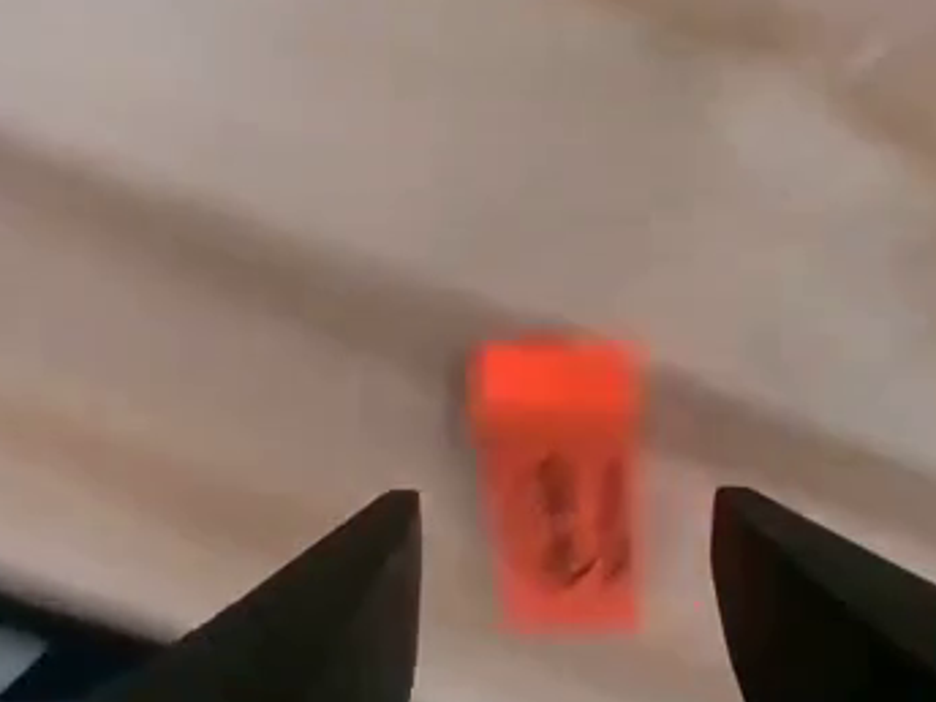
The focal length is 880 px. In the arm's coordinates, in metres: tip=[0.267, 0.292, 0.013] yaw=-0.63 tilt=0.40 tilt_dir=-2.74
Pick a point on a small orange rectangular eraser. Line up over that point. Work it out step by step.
Small orange rectangular eraser: at (550, 385)
Where the gripper would land: (597, 415)
Error right in the image ≈ -0.007 m
Error up in the image ≈ 0.003 m
Image right, in the arm's axes = (cos(yaw), sin(yaw)) = (cos(-0.63), sin(-0.63)) = (0.808, -0.589)
Image up, in the arm's axes = (-sin(yaw), cos(yaw)) = (0.589, 0.808)
Move = error right × image right + error up × image up = -0.007 × (0.808, -0.589) + 0.003 × (0.589, 0.808) = (-0.004, 0.007) m
Goal = tip + move = (0.267, 0.292) + (-0.004, 0.007) = (0.263, 0.299) m
Distance to move = √((-0.004)² + 0.007²) = 0.008 m
Lined up to begin with (within 0.02 m)? 0.008 < 0.02, so yes
